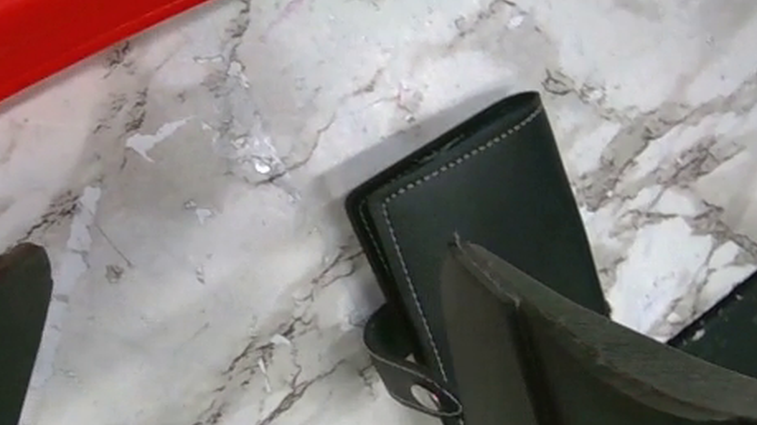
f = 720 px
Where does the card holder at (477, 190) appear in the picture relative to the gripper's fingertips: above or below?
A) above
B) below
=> A
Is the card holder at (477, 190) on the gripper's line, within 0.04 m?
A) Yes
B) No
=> B
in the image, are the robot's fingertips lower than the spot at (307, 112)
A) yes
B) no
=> A
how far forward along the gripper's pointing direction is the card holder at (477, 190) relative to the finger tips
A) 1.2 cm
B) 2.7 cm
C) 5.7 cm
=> C
